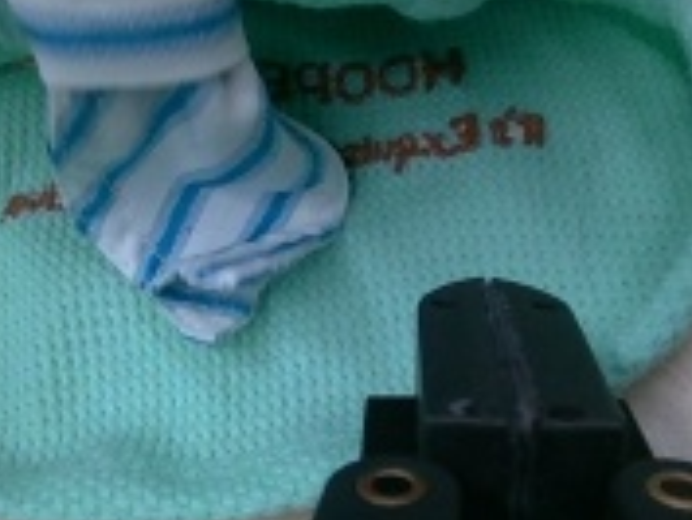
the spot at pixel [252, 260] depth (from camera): 13 cm
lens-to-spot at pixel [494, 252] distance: 13 cm
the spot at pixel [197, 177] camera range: 13 cm
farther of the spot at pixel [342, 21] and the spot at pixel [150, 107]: The spot at pixel [342, 21]
